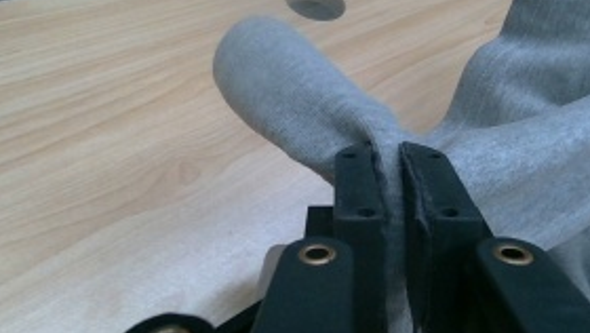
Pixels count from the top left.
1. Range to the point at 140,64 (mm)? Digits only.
301
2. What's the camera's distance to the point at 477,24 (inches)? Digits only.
15.4
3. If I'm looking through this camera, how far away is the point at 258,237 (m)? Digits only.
0.242
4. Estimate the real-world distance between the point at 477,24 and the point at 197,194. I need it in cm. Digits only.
29.2
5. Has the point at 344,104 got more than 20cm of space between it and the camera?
no
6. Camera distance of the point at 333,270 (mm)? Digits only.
67
